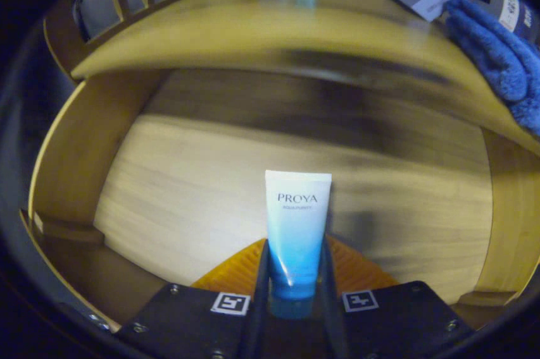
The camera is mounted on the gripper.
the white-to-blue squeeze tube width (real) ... 3.6 cm.
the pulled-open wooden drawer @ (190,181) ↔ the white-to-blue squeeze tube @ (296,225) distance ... 11.7 cm.
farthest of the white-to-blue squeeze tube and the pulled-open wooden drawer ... The pulled-open wooden drawer.
